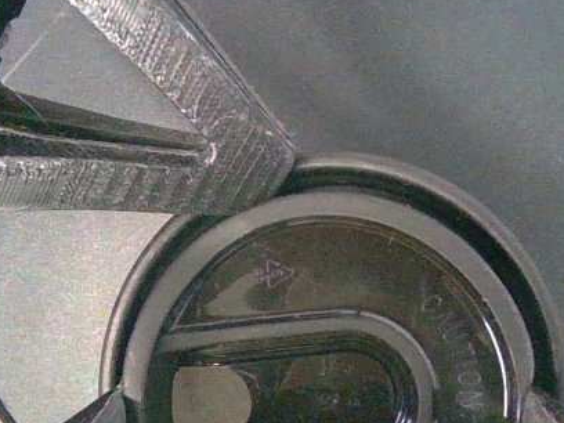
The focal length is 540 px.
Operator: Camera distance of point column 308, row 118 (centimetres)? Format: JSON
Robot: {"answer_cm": 19.7}
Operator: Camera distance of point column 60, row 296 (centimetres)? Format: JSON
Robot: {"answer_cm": 20.3}
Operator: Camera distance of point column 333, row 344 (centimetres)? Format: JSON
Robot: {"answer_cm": 8.3}
